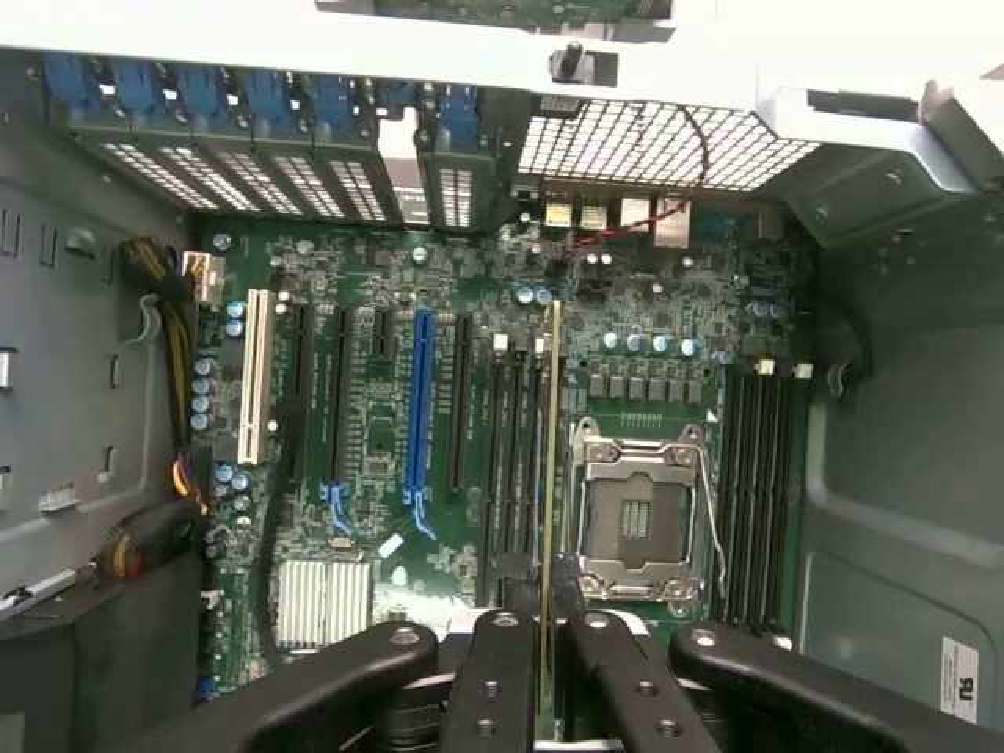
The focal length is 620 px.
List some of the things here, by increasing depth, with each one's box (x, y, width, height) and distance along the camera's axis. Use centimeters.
- black cable bundle: [119, 237, 76, 212], 24.6 cm
- black cable bundle: [96, 500, 105, 80], 25.0 cm
- black cable bundle: [251, 405, 53, 265], 30.3 cm
- silver heatsink: [276, 560, 96, 89], 31.2 cm
- green motherboard: [193, 206, 620, 489], 31.6 cm
- silver CPU socket: [571, 417, 138, 198], 32.5 cm

